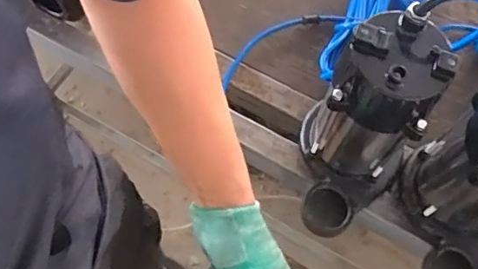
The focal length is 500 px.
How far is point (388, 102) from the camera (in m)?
0.445
